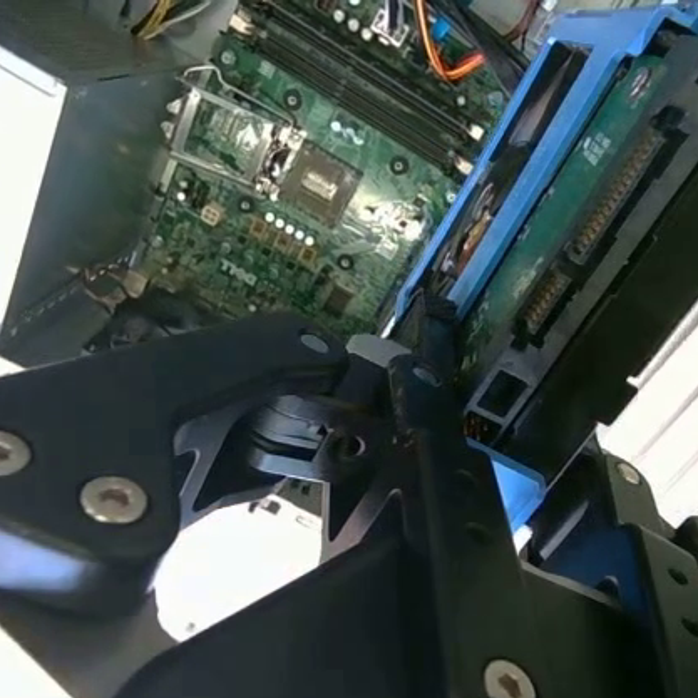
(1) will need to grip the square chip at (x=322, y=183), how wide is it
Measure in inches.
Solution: 1.6 in
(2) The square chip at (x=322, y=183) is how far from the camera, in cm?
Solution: 42.4 cm
